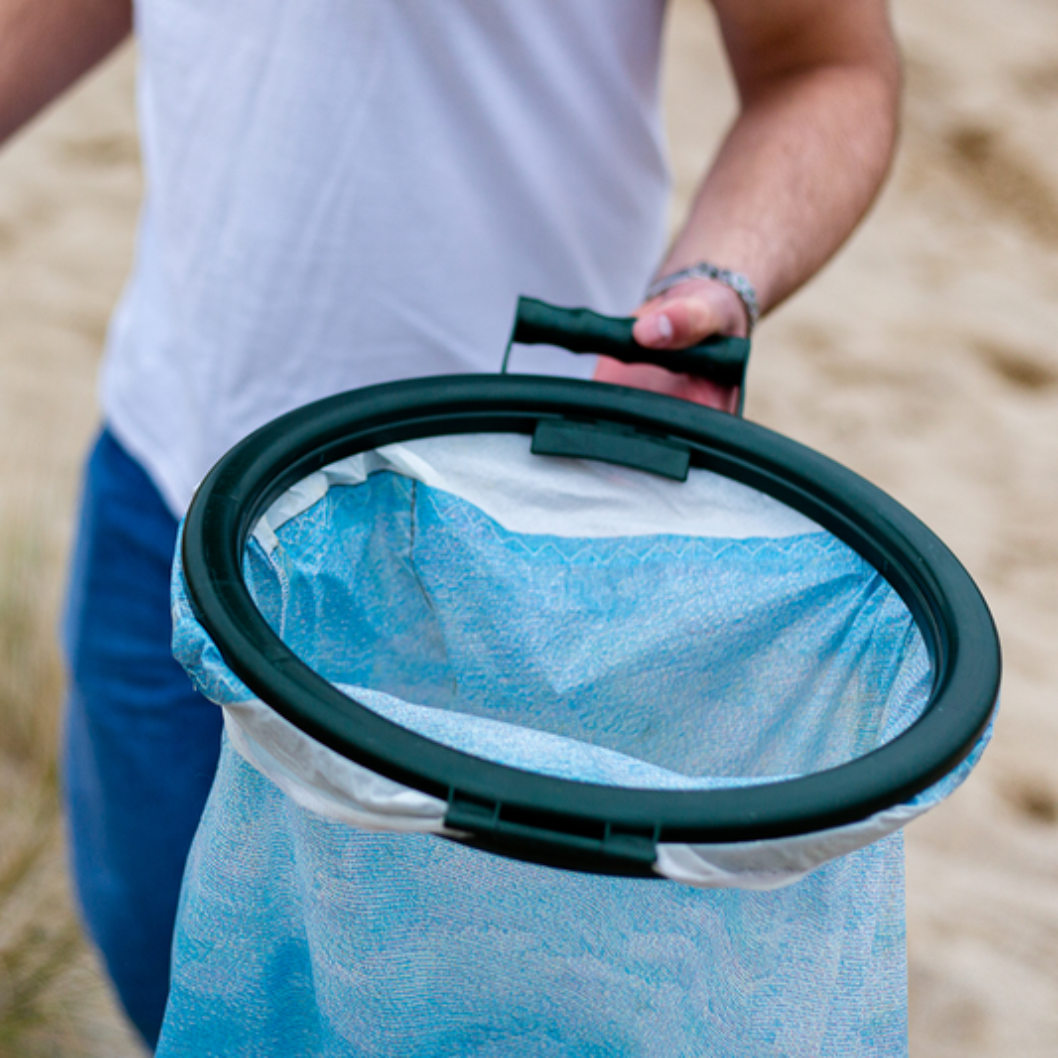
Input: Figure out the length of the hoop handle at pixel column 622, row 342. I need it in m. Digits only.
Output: 0.132
